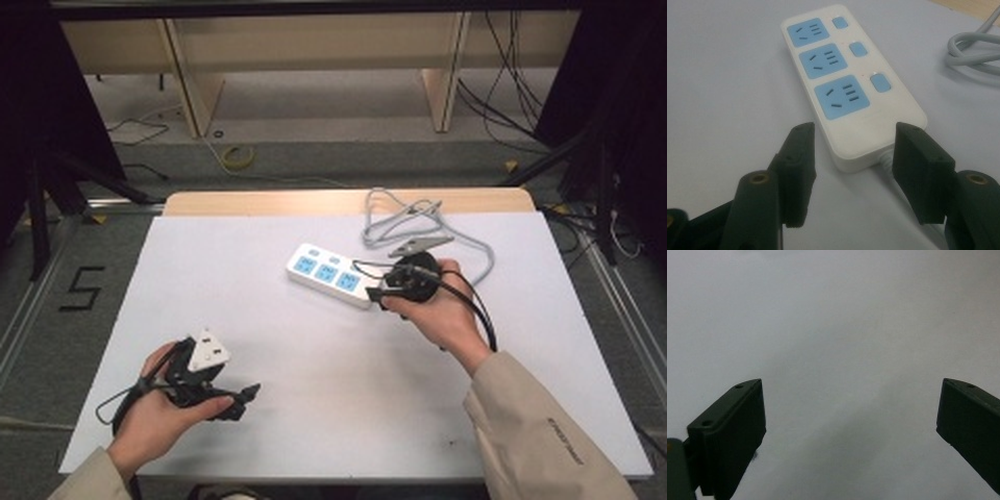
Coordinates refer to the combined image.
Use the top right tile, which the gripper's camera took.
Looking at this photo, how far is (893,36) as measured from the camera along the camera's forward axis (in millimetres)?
246

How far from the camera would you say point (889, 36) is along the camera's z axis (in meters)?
0.247

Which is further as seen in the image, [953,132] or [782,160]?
[953,132]

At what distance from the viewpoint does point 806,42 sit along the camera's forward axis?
8.15 inches

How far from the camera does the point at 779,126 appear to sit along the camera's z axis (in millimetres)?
198

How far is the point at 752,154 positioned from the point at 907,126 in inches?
5.36

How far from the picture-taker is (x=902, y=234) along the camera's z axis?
148 mm

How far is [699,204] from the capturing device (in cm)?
16.8

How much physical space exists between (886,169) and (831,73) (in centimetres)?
8.6

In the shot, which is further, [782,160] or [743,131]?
[743,131]

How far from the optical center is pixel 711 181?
6.97 inches

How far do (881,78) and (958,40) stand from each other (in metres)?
0.098

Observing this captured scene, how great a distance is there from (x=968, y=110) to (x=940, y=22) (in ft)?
0.394

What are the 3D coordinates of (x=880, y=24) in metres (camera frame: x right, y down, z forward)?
(0.053, -0.116, 0.259)

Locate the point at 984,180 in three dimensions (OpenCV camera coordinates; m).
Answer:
(0.045, 0.017, 0.066)

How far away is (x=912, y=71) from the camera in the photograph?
0.218m

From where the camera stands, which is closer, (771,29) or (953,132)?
(953,132)
